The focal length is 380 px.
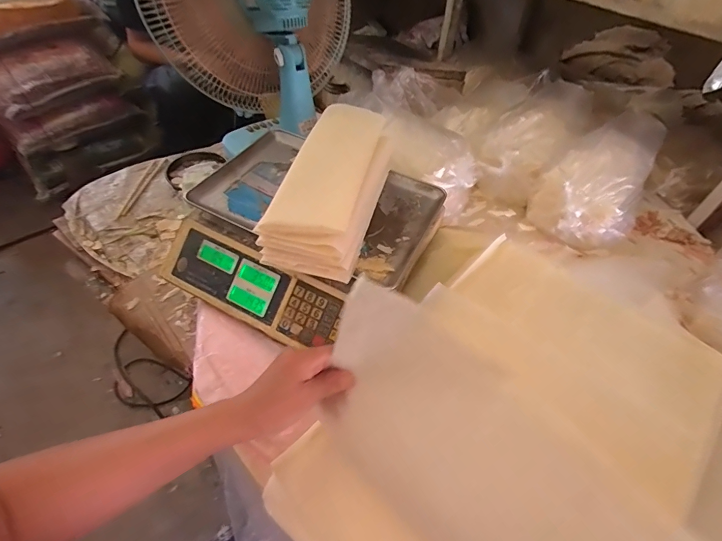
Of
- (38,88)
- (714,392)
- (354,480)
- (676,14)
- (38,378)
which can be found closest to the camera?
(354,480)

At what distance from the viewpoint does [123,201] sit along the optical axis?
802mm

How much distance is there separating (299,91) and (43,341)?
1.009m

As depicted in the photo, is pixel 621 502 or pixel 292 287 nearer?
pixel 621 502

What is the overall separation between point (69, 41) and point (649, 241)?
1.718 m

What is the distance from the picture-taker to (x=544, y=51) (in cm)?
123.5

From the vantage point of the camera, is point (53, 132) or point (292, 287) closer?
point (292, 287)

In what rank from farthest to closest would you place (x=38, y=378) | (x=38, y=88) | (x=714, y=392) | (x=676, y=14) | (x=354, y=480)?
(x=38, y=88) → (x=38, y=378) → (x=676, y=14) → (x=714, y=392) → (x=354, y=480)

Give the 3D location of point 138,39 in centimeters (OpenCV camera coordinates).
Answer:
(-72.4, -75.5, 124.0)

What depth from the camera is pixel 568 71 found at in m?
1.491

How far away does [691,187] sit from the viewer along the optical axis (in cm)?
78.4

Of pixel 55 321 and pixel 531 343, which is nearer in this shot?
pixel 531 343

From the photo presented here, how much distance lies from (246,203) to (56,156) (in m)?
1.207

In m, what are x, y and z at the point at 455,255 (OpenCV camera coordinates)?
(0.166, -0.027, 0.666)

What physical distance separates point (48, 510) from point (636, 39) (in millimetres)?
2343

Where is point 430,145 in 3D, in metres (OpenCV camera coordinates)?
(0.122, -0.220, 0.657)

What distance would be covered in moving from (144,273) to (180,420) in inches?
17.30

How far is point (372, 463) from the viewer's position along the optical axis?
1.230 feet

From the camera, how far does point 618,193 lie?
2.017ft

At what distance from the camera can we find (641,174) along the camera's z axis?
645mm

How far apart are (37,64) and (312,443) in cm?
155.2

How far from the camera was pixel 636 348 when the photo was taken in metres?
0.503

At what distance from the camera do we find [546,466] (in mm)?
416
